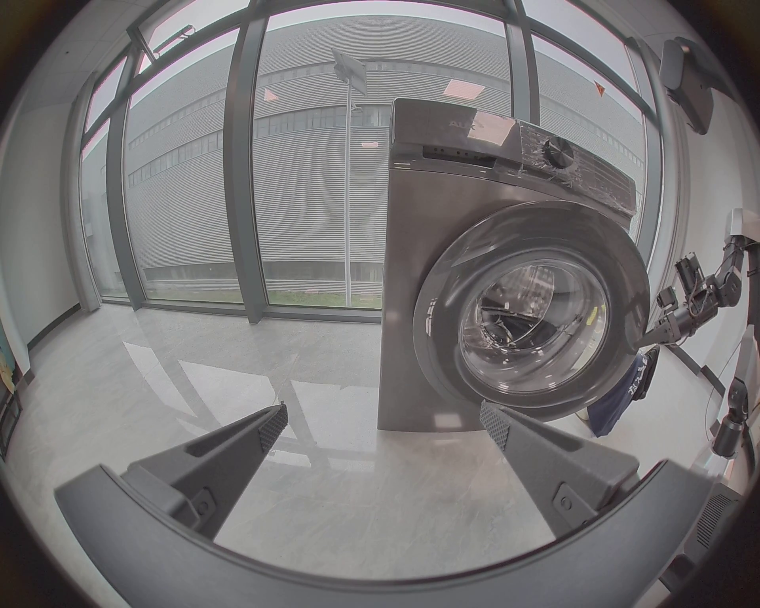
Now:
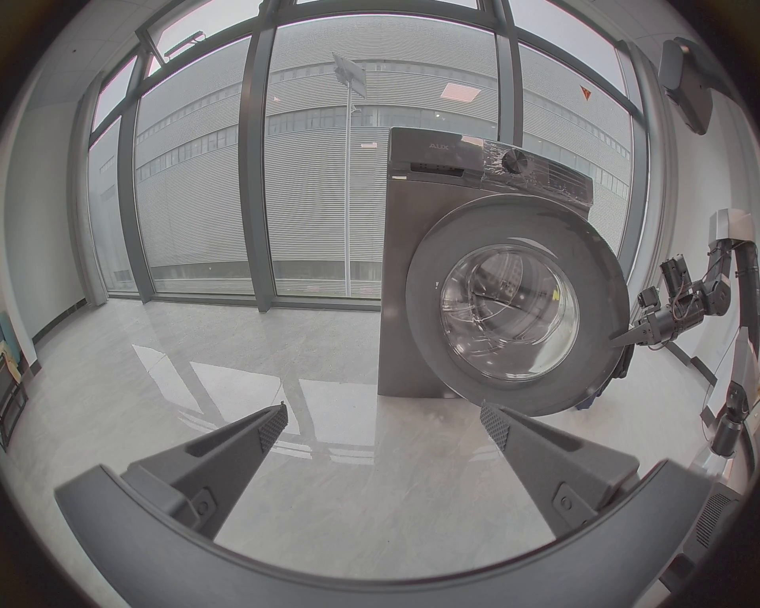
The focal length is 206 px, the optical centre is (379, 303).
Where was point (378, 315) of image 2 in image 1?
[378, 326]
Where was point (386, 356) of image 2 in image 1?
[387, 392]
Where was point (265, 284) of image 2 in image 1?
[255, 292]
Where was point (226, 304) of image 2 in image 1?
[217, 313]
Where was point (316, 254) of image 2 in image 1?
[311, 260]
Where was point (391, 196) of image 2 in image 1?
[394, 190]
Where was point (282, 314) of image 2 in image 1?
[274, 326]
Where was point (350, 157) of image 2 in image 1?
[351, 156]
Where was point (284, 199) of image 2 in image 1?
[275, 199]
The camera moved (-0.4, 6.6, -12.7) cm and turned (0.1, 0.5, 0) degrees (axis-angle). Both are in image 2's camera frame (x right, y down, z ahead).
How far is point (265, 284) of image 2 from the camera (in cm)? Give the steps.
Match in image 1: (255, 292)
Lens distortion: too large to triangulate
Depth by eye ≈ 127.1 cm
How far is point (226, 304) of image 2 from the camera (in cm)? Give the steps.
Match in image 1: (217, 313)
Lens distortion: too large to triangulate
Depth by eye ≈ 134.4 cm
